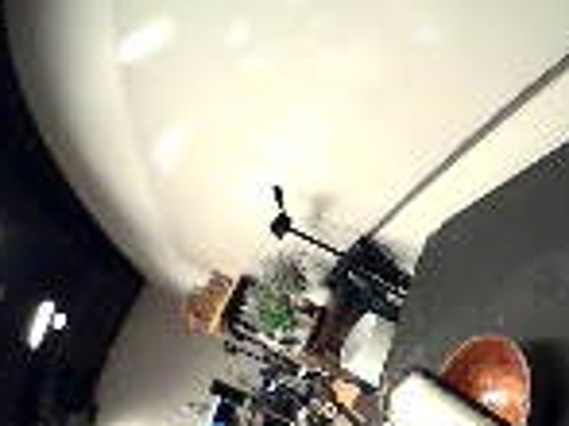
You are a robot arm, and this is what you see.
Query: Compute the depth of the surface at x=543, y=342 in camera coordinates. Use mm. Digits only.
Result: 281
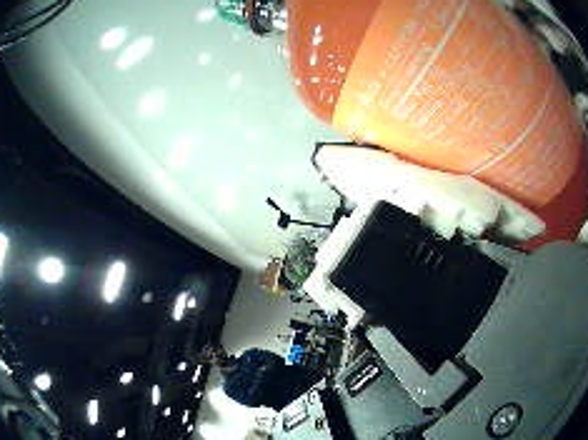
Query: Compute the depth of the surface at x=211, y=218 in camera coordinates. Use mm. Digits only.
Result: 1996
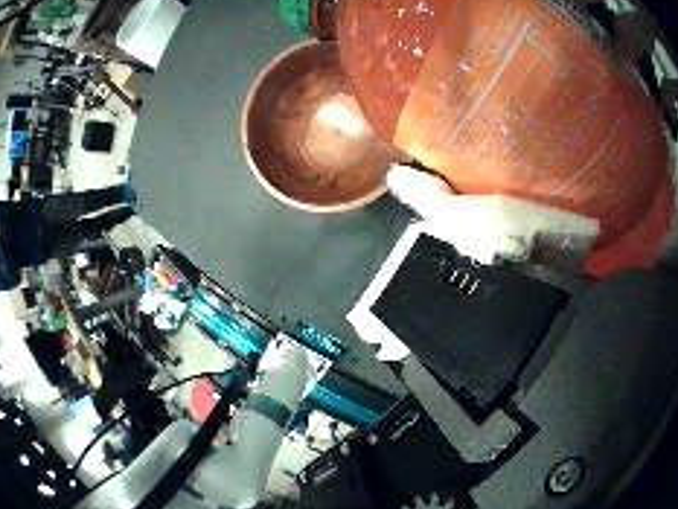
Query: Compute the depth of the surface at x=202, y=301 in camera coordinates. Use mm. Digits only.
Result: 525
